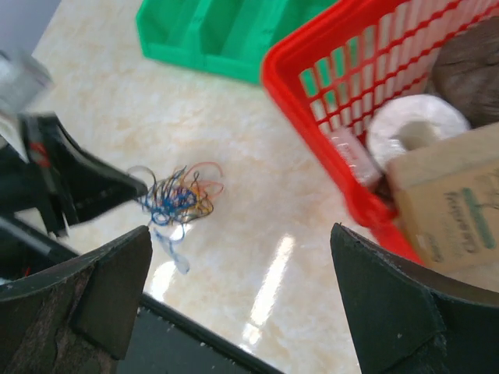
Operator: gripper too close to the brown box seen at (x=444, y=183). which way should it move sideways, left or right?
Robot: Left.
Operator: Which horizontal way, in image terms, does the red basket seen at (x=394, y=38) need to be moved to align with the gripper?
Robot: Left.
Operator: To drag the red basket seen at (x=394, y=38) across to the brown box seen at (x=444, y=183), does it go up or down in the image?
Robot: Down.
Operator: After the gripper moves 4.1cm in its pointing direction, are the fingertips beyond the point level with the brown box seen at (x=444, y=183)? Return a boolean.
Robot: False
